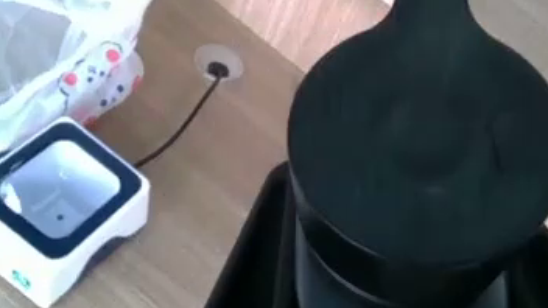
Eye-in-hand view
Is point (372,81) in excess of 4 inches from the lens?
No.
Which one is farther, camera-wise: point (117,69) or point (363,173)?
Point (117,69).
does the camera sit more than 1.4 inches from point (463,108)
Yes.
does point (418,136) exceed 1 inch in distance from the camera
Yes.
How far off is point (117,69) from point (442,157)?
About 20 inches.
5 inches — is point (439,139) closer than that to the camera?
Yes.
